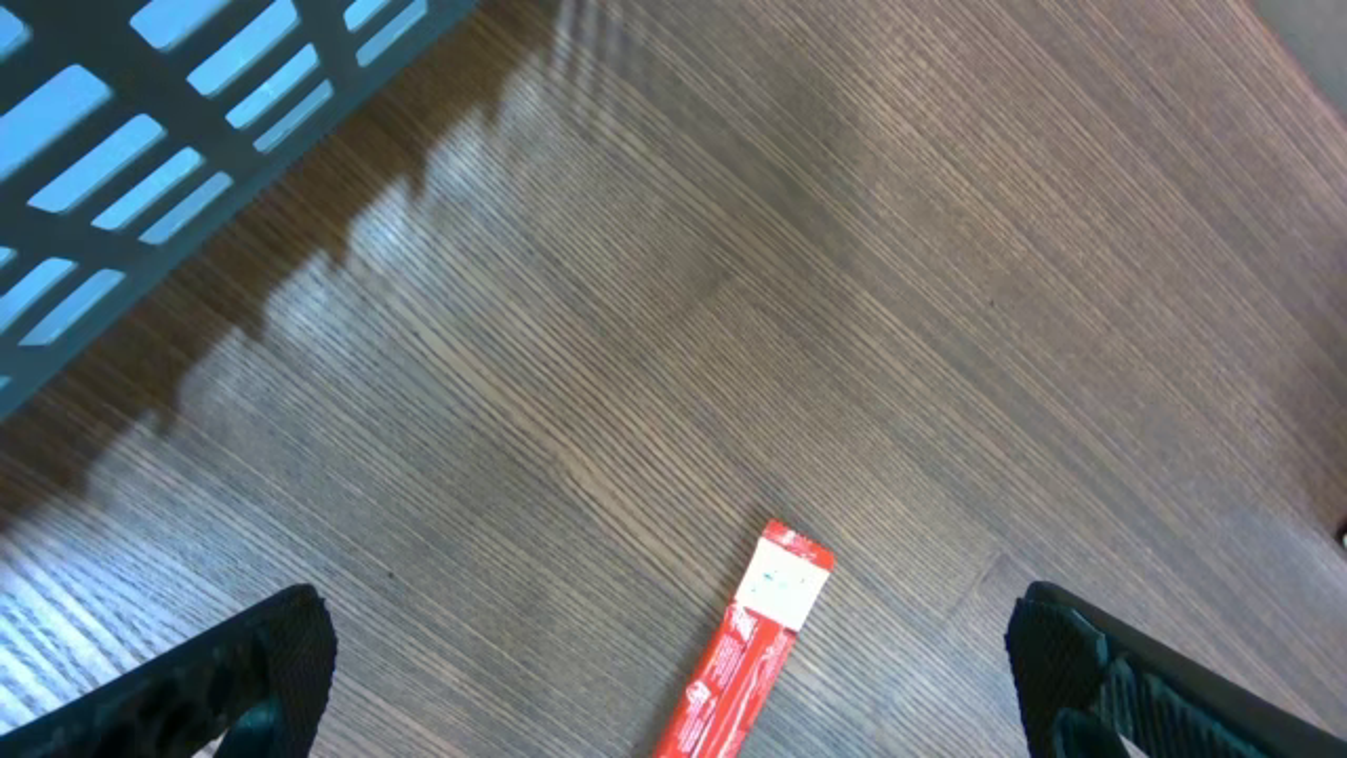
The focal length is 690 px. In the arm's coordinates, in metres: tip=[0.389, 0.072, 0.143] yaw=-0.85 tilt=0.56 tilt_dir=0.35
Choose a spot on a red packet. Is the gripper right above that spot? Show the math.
Red packet: at (788, 571)
Where the gripper would land: (576, 499)
Error right in the picture ≈ 0.079 m
Error up in the picture ≈ -0.027 m
Picture right, in the arm's axes = (cos(yaw), sin(yaw)) = (cos(-0.85), sin(-0.85)) = (0.660, -0.751)
Picture up, in the arm's axes = (-sin(yaw), cos(yaw)) = (0.751, 0.660)
Move = error right × picture right + error up × picture up = 0.079 × (0.660, -0.751) + (-0.027) × (0.751, 0.660) = (0.032, -0.077) m
Goal = tip + move = (0.389, 0.072) + (0.032, -0.077) = (0.421, -0.005) m
Length of the move = √(0.032² + (-0.077)²) = 0.083 m
Lined up (within 0.02 m)? 0.083 ≥ 0.02, so no
